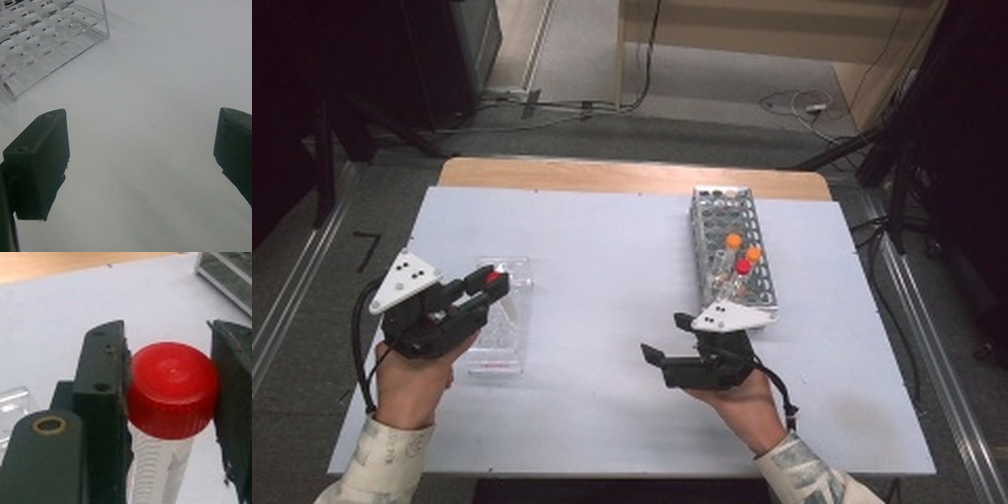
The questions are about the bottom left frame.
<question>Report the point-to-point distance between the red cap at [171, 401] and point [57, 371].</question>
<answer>~27.7 cm</answer>
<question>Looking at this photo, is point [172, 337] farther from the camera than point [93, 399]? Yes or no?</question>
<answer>yes</answer>
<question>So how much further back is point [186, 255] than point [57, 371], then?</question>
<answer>~17.4 cm</answer>
